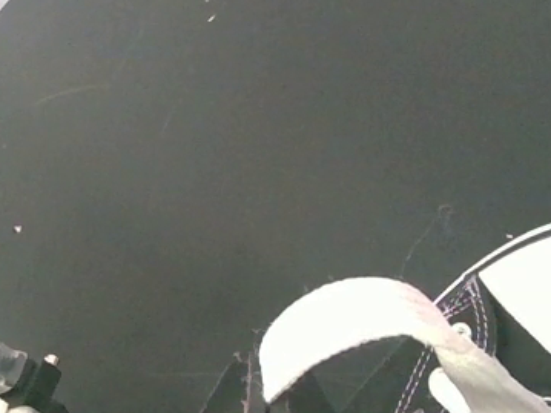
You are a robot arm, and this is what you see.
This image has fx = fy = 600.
Input: I want the one farther from the camera, the spot at x=467, y=323 or the spot at x=258, y=31.
Output: The spot at x=258, y=31
Input: Tell me the distance from the viewpoint to the spot at x=191, y=407.
Output: 11.6 inches
Input: Quick check: how far is the spot at x=200, y=326 from the spot at x=491, y=77?
Output: 7.6 inches
